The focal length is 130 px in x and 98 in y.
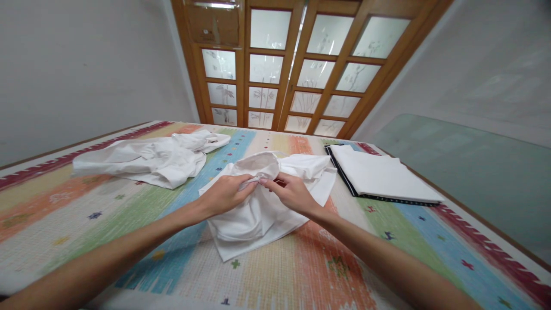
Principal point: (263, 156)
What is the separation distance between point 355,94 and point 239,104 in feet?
5.291

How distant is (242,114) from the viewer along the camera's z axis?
2.156 metres

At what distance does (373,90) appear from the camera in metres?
1.658

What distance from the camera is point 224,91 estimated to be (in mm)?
1935

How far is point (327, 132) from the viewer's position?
7.394 feet

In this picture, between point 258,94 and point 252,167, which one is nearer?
point 252,167

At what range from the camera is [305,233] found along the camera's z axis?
0.312 meters

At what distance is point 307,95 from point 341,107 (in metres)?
0.550

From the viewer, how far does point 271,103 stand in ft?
6.611

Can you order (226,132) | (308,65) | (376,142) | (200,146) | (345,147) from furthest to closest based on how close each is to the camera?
(376,142) > (308,65) > (226,132) > (345,147) > (200,146)

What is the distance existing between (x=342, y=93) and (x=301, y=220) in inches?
87.80

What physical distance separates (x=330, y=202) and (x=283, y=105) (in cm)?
197.4

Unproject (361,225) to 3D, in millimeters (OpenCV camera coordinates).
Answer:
(253, 239, 347)

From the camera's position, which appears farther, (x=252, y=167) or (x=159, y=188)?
(x=159, y=188)

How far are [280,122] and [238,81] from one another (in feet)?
3.086

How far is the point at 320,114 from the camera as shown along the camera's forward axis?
2.073 meters

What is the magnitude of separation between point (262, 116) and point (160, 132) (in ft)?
5.688

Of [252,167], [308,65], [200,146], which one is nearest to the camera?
[252,167]

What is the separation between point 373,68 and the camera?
151.9 cm

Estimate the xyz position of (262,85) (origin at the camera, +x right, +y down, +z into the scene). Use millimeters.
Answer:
(-16, -1275, 1821)

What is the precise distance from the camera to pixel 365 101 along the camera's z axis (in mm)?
1787

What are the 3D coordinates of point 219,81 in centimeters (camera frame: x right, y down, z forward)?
(-59.7, -134.8, 181.8)

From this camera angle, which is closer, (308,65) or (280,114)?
(308,65)
